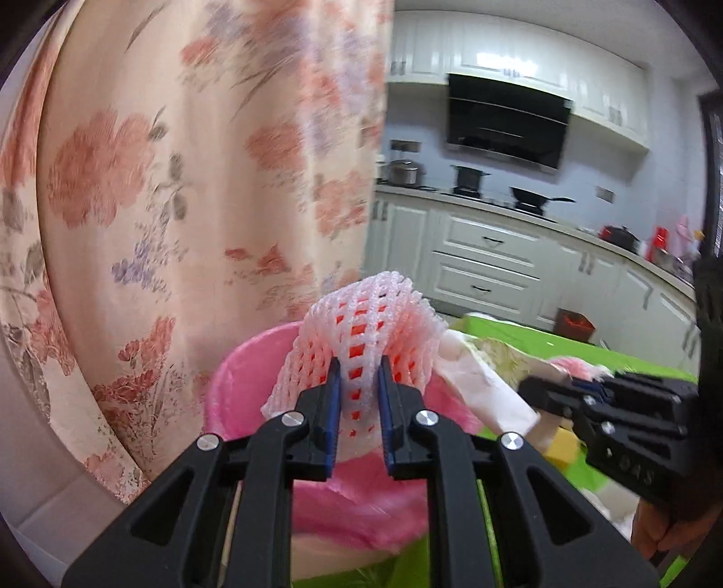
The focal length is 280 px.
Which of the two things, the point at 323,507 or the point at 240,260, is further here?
the point at 240,260

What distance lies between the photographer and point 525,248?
1484 mm

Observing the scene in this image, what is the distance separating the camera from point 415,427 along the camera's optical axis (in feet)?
0.244

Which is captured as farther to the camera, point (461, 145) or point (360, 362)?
point (461, 145)

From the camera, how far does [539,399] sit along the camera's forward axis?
12.2 cm

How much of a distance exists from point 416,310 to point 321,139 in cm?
39.6

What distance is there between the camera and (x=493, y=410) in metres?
0.123

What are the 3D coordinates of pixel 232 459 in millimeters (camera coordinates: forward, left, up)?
(63, 36, -45)

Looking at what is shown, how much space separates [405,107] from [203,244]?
2314 millimetres

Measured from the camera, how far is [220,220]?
29.9 centimetres

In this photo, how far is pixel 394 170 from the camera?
6.114 feet

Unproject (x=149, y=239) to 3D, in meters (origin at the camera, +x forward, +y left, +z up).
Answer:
(0.195, 0.190, 0.052)

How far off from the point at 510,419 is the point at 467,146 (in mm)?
2206

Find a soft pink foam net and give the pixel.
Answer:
(362, 326)

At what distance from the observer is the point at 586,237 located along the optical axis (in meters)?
1.264

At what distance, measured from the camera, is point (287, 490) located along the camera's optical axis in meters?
0.052

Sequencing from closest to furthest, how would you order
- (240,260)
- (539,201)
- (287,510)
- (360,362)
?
(287,510) < (360,362) < (240,260) < (539,201)

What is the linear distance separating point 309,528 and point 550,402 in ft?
0.500
